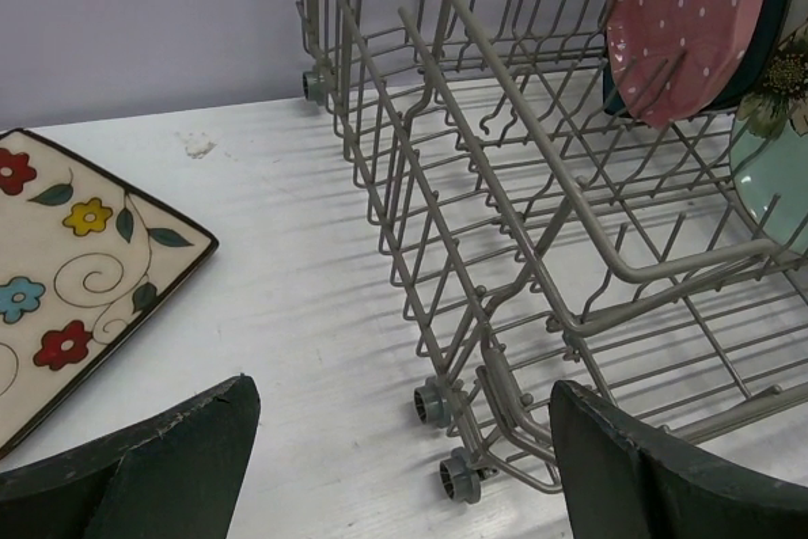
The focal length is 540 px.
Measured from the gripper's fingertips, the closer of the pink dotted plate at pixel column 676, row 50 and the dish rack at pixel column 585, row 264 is the dish rack.
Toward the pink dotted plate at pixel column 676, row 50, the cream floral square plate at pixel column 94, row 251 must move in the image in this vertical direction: up.
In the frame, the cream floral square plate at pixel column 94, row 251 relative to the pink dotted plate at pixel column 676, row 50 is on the left.
